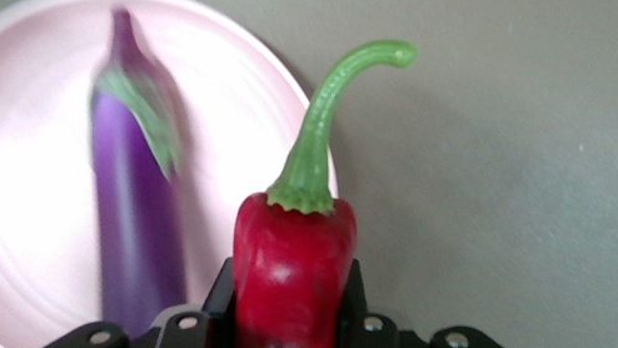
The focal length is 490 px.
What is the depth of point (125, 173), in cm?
20.6
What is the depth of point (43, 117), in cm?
24.0
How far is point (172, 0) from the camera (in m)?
0.21
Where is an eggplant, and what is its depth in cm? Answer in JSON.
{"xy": [136, 192], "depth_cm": 20.6}
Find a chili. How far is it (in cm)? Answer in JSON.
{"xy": [294, 273], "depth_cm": 12.1}
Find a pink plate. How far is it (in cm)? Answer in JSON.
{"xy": [5, 192], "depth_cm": 24.4}
